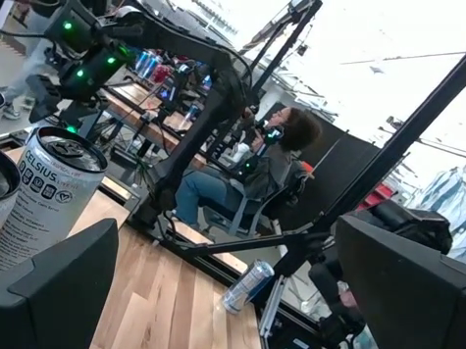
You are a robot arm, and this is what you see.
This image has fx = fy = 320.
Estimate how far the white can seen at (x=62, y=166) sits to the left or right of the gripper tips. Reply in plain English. The side offset from the fingertips to the white can seen at (x=62, y=166) works out to 9.7cm to the left.
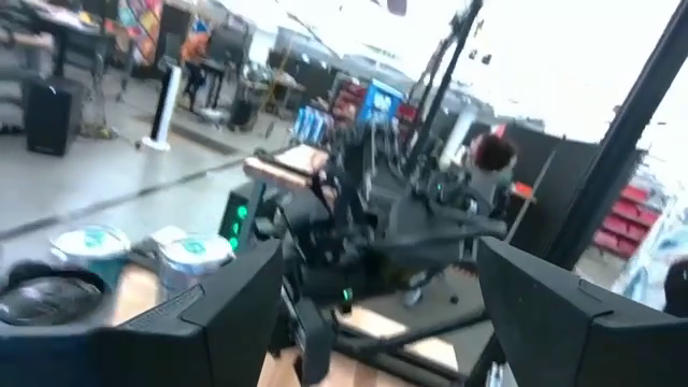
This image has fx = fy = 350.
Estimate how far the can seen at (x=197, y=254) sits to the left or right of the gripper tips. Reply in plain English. The side offset from the fingertips to the can seen at (x=197, y=254) works out to 12.9cm to the left.
